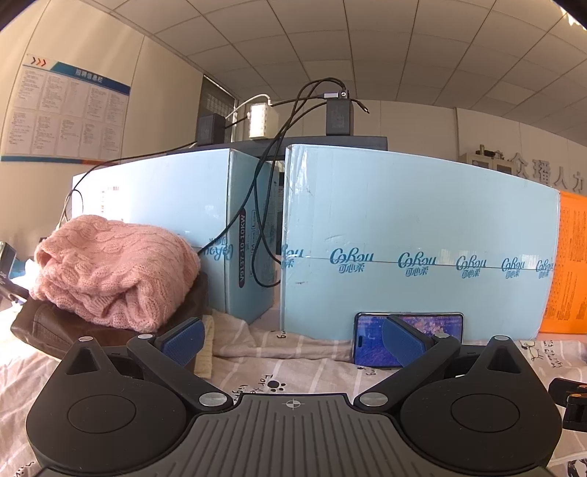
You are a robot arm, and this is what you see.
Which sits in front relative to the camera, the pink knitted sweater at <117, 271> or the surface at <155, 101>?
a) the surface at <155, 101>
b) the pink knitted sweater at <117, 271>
b
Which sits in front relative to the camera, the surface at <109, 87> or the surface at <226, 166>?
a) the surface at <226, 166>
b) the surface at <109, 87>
a
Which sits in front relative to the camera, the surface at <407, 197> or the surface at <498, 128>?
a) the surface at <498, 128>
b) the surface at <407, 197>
b
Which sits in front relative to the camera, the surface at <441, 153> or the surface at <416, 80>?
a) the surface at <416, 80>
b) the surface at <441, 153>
a
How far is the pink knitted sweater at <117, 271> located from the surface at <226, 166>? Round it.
0.2 m.
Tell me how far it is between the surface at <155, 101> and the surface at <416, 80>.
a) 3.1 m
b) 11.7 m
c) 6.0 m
a
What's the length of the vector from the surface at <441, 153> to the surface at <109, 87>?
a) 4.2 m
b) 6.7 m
a
